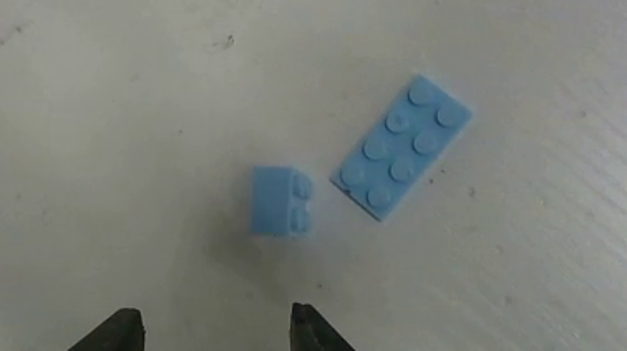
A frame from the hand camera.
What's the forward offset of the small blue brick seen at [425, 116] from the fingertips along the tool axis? That'd be 3.6 cm.
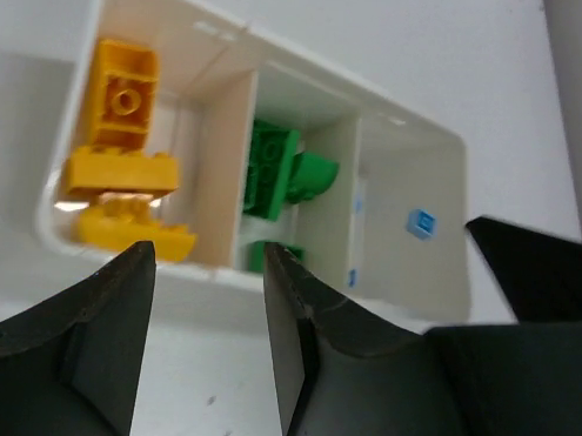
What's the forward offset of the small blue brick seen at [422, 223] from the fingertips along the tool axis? That'd be 12.6 cm.
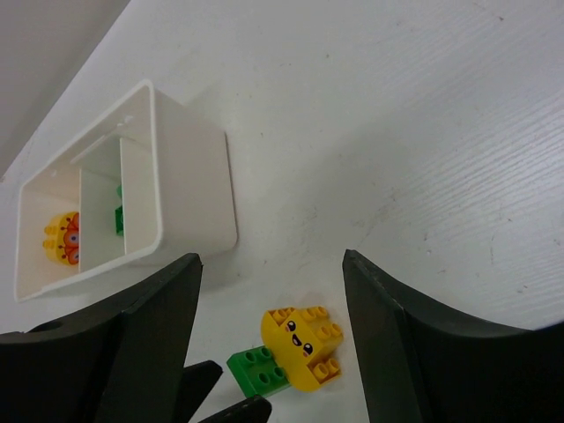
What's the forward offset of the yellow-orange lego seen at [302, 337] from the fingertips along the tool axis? That'd be 0.5 cm.
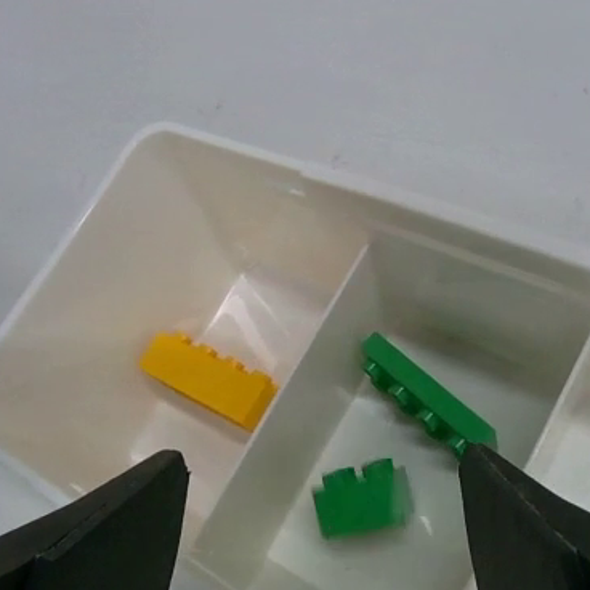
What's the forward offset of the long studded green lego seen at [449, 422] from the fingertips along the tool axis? That'd be 5.6 cm.
